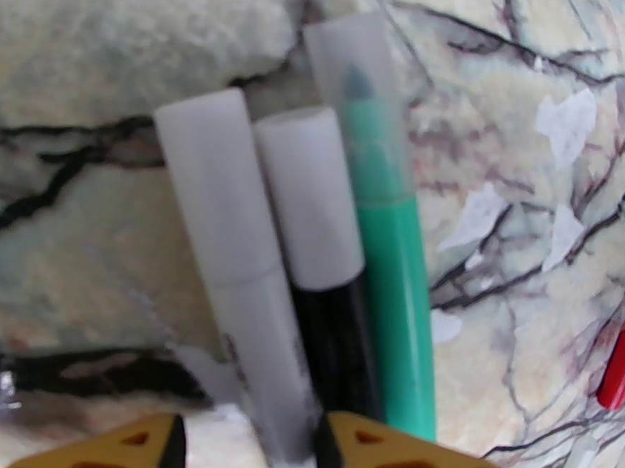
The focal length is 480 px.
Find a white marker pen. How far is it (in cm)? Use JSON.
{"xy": [206, 132], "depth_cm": 7.3}
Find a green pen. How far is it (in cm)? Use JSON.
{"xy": [346, 48], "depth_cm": 8.2}
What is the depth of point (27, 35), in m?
0.072
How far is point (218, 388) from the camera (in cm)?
9.8
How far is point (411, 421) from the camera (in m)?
0.102
